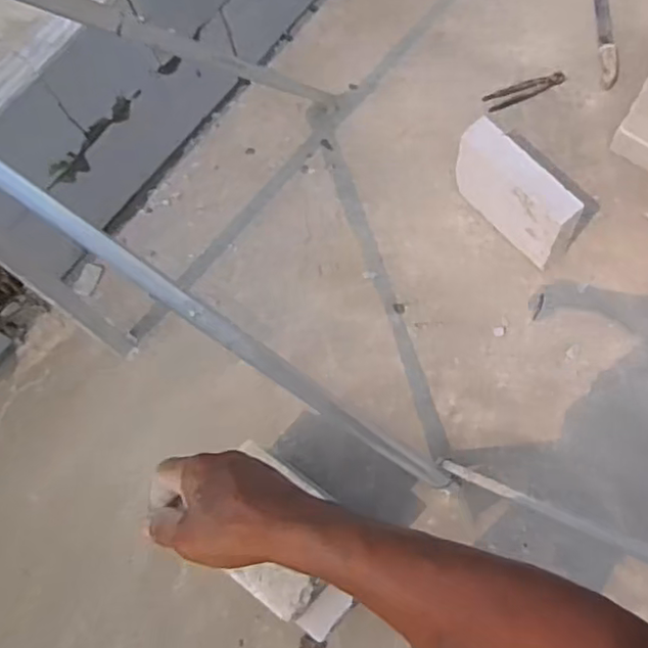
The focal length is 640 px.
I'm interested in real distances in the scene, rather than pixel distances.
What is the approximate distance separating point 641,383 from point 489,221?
0.52m

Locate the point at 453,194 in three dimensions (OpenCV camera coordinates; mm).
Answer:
(326, -307, 1588)

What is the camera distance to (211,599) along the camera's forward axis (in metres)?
1.33

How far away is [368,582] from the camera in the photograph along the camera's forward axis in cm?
34.9

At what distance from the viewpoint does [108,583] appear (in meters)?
1.36

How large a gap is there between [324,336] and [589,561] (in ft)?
2.50

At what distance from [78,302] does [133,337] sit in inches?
7.16

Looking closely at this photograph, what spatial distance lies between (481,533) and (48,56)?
1234 mm

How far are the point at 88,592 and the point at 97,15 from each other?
3.431 feet

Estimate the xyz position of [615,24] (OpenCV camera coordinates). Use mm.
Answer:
(816, -820, 1773)

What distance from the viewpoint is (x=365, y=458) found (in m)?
1.33

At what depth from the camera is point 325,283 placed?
1568 mm

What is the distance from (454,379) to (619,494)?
17.59 inches

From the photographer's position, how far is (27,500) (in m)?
1.55

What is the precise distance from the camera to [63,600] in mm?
1358

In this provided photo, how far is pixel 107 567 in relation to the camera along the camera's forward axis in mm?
1368

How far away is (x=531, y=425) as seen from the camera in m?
1.36

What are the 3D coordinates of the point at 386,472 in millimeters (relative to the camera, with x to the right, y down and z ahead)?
(136, 315, 1312)
